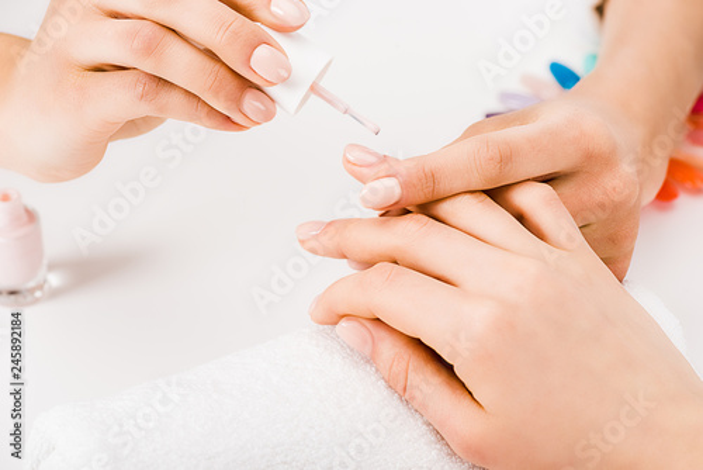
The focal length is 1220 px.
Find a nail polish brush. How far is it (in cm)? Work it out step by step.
Location: (308, 79)
Opposite edges: (263, 27), (373, 132)
Size in pixels = √((373 - 263)² + (132 - 27)²) = 152 px
True size ≈ 5.5 cm
Depth = focal length · true size / size in pixels = 1220 · 5.5 / 152 = 44.1 cm
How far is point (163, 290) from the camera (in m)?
0.533
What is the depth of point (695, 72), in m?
0.605
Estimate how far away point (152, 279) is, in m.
0.538
